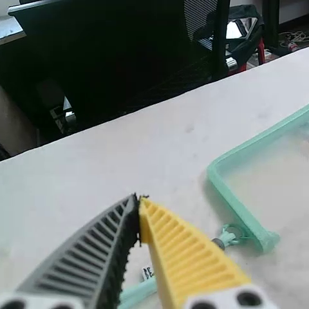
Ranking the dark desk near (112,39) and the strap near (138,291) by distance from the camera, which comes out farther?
The dark desk.
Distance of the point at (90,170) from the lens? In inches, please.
Approx. 17.0 inches.
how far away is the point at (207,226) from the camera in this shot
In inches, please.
Approx. 12.1 inches.
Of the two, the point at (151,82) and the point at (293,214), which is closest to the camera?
The point at (293,214).
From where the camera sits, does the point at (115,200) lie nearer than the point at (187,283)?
No.
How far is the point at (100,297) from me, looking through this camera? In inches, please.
Approx. 3.2 inches.
